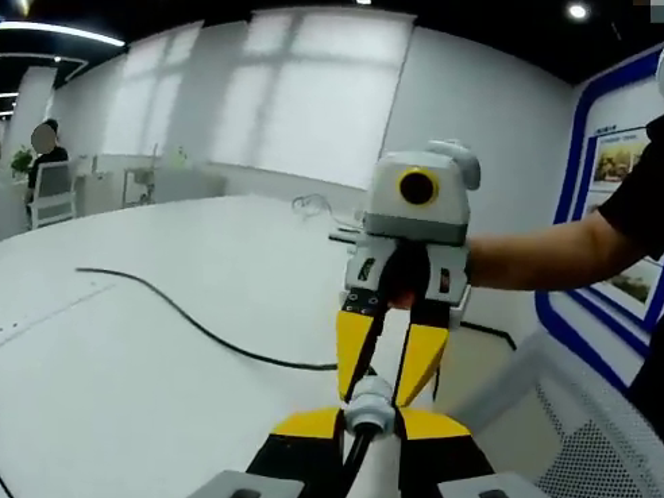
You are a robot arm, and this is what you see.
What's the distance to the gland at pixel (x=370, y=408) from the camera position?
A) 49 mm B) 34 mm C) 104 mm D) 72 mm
C) 104 mm
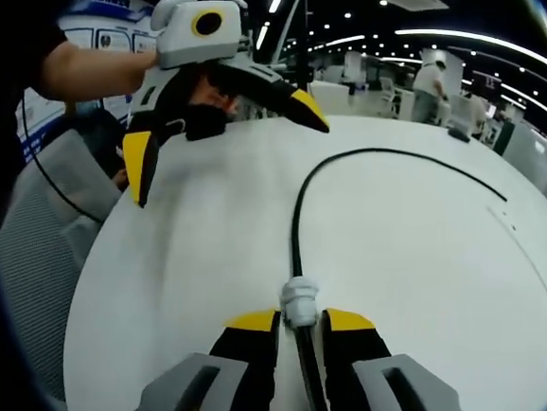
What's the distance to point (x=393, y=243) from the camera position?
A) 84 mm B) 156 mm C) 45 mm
B) 156 mm
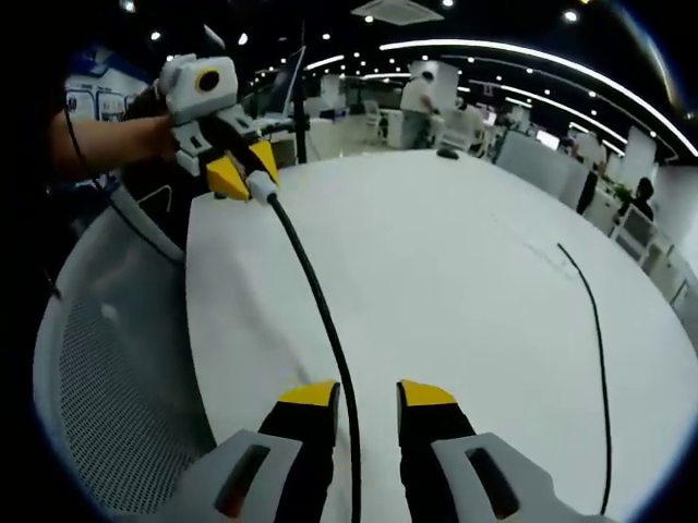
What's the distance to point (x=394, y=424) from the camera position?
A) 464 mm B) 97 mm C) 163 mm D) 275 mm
C) 163 mm
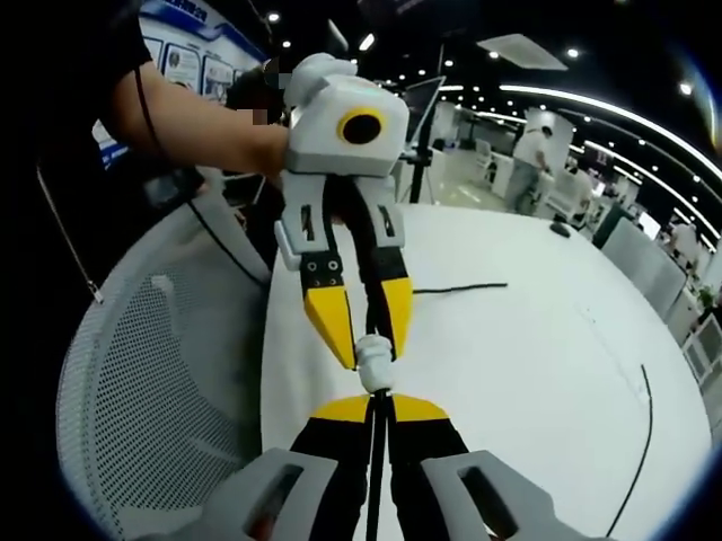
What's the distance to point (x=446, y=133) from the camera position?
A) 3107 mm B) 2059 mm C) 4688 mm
C) 4688 mm
